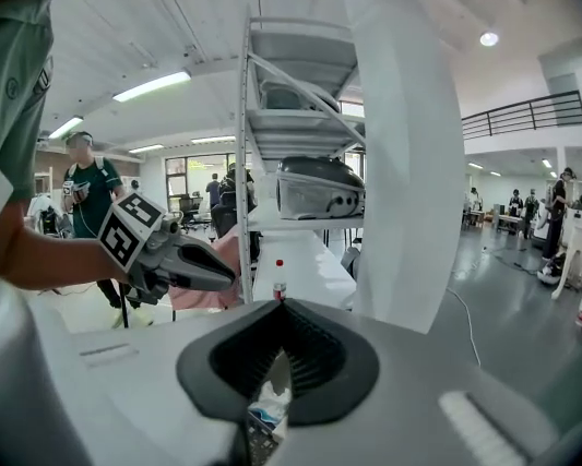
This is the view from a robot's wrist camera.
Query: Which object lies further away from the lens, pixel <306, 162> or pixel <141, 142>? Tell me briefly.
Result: Probably pixel <141, 142>.
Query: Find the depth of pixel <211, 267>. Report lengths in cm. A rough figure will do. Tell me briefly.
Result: 23 centimeters.
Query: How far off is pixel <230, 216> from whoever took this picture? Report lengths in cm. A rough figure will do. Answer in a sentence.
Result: I'd estimate 147 centimeters.
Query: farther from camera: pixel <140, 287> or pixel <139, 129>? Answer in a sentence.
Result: Pixel <139, 129> is further away.
